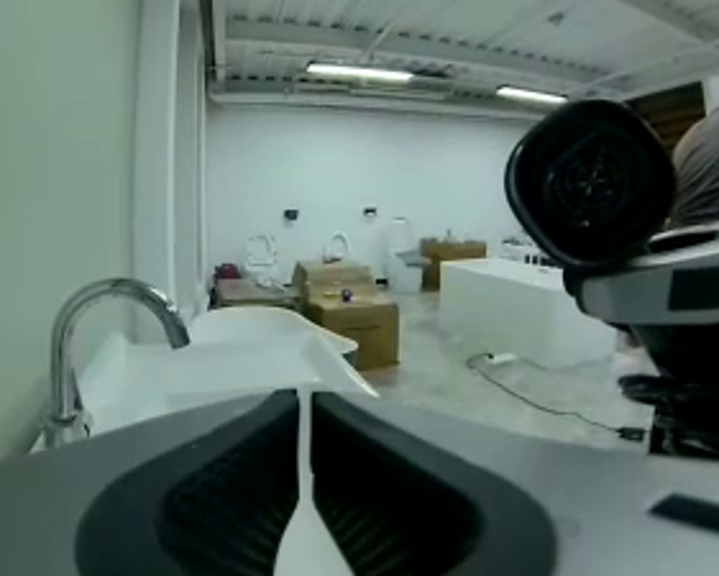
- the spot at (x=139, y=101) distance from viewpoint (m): 1.41
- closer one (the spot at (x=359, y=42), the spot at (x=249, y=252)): spot at (x=359, y=42)
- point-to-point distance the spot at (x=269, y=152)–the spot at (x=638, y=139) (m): 4.82
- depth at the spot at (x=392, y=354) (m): 2.91
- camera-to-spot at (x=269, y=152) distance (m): 4.50
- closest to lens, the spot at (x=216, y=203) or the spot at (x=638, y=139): spot at (x=638, y=139)
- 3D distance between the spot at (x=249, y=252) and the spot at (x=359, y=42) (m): 2.79
